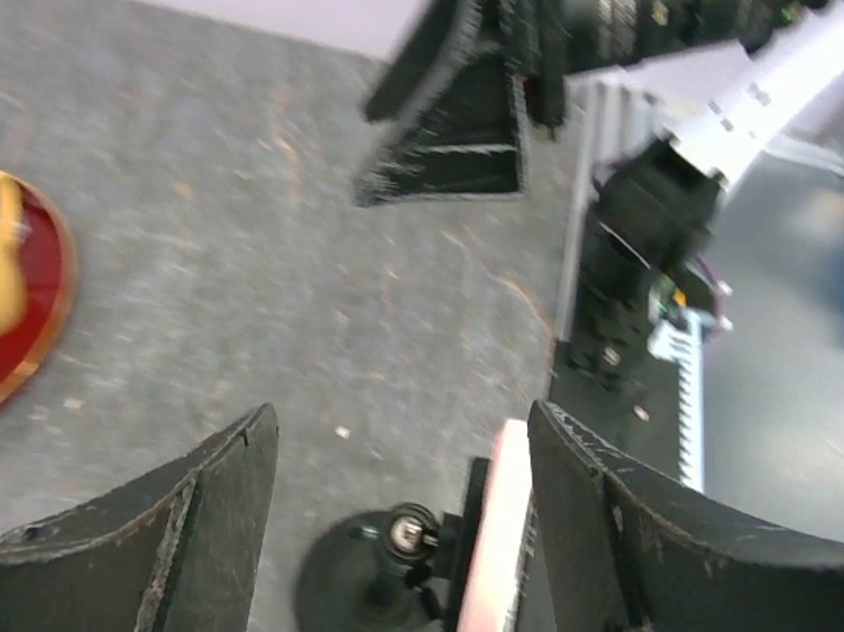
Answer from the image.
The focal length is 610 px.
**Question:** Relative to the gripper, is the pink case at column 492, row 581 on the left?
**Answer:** no

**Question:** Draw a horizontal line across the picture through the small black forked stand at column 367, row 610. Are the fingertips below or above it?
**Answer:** above

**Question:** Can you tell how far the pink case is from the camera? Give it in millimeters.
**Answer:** 173

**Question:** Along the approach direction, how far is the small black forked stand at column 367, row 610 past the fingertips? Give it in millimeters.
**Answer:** 36

